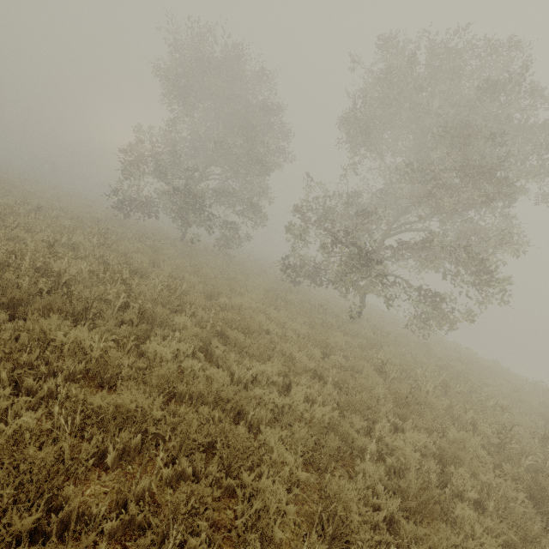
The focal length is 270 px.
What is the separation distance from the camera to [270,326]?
8.37 m

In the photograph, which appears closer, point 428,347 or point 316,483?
point 316,483

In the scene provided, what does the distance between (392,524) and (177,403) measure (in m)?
3.27

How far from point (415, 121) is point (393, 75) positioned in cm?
233

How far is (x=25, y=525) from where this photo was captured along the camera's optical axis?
1822 millimetres

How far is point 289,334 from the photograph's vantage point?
836 cm

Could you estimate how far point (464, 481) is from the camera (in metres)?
4.11

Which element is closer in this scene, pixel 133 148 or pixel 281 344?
pixel 281 344

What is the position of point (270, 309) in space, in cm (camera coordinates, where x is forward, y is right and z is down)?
(1009, -14, 128)

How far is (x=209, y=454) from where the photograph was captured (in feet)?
11.6

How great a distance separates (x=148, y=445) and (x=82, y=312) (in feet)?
11.5

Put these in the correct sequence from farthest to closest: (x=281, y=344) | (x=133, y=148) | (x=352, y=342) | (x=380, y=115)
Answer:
(x=133, y=148)
(x=380, y=115)
(x=352, y=342)
(x=281, y=344)

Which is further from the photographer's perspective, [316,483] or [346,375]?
[346,375]

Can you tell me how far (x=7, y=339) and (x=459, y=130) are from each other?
12396mm

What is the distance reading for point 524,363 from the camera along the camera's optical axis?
107 ft

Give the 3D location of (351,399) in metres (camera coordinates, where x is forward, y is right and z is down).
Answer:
(5.57, 1.56, 2.53)

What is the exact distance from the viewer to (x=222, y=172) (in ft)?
60.8

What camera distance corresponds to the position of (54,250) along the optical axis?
785 cm

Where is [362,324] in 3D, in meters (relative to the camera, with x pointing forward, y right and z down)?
(13.92, 4.46, 2.55)

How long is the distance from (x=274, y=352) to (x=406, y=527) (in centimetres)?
388

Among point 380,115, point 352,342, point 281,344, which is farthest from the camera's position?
point 380,115

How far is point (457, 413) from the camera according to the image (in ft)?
21.5
